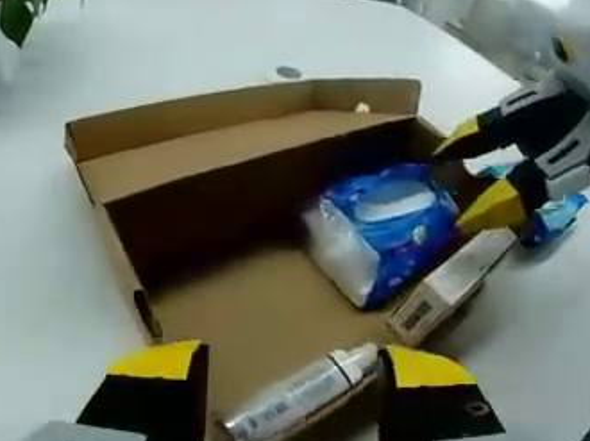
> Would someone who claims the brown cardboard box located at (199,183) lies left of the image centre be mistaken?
no
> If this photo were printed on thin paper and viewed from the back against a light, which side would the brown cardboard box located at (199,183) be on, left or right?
right
